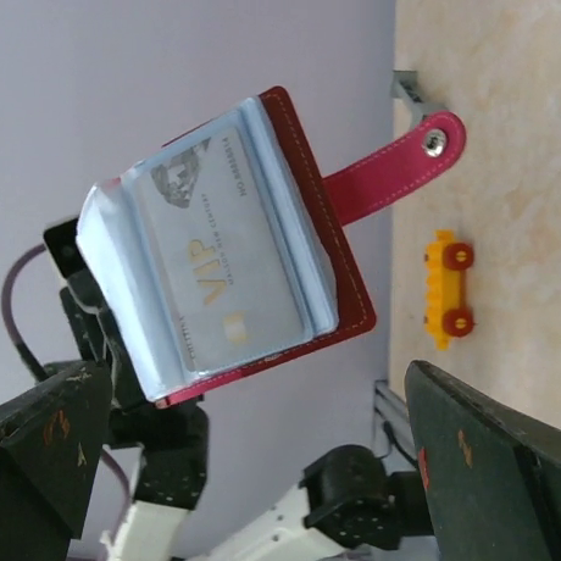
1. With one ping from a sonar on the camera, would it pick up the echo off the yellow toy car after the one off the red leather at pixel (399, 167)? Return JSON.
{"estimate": "yes"}
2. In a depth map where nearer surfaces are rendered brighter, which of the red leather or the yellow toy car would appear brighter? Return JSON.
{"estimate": "the red leather"}
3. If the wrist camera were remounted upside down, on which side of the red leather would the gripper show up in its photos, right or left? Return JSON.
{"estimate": "right"}
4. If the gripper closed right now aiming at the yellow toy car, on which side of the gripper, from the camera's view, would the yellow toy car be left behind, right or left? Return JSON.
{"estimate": "right"}
